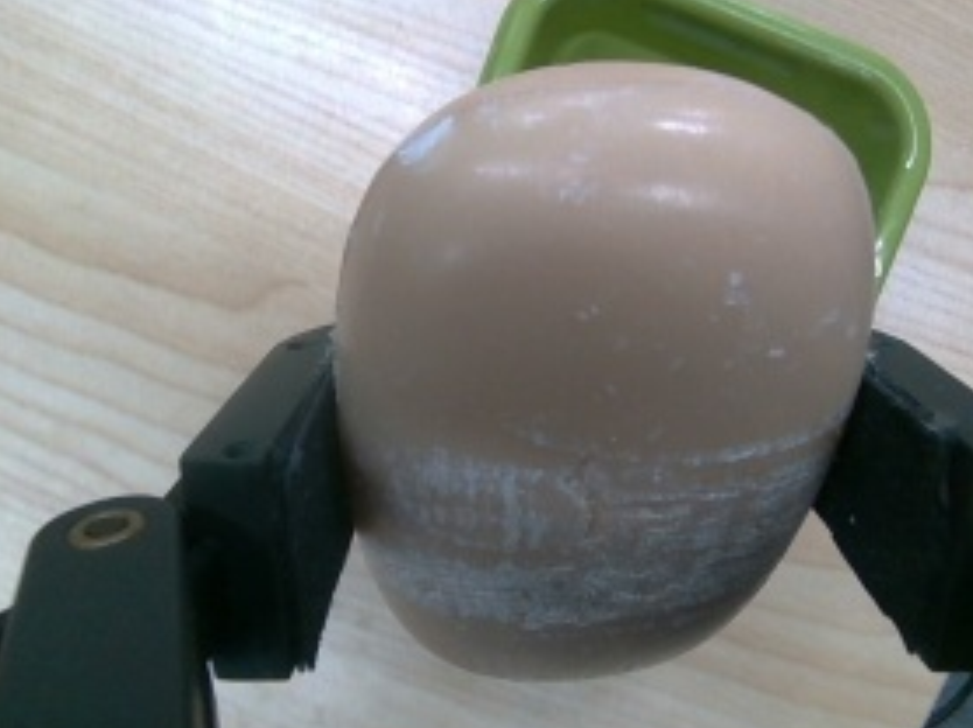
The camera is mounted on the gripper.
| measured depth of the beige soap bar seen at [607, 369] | 7cm. |
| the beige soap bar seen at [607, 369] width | 6cm. |
